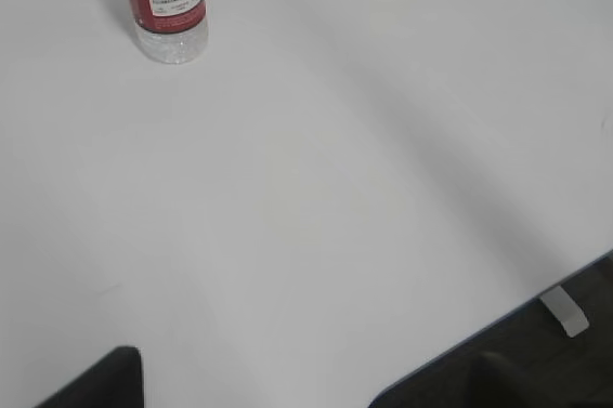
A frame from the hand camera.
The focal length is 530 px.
The off-center distance of the bottle from the gripper centerline is 11.8 centimeters left.
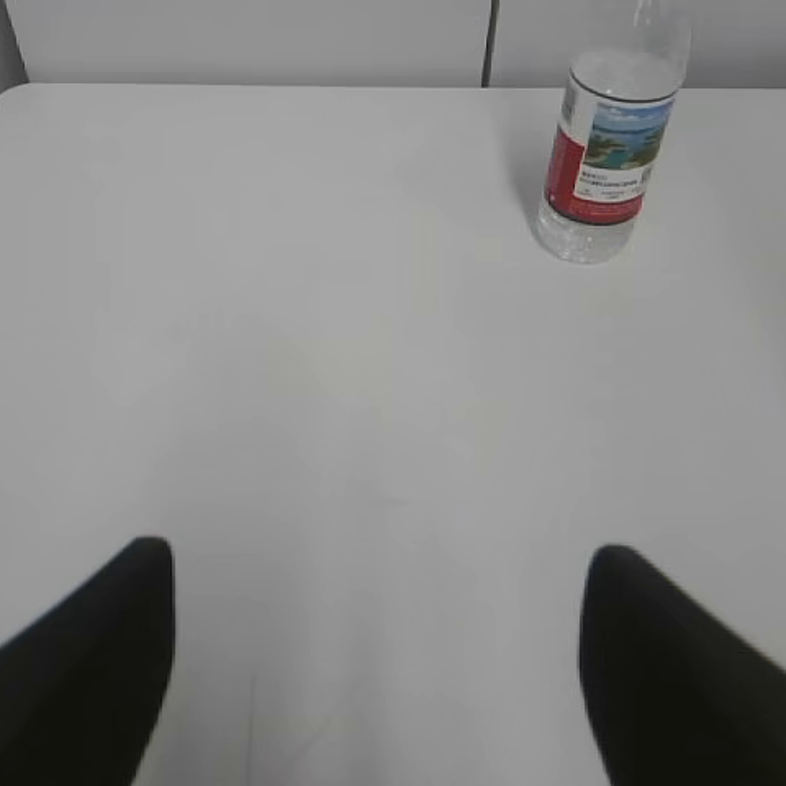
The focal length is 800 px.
The off-center distance of the bottle from the gripper centerline is 13.9 centimeters right.
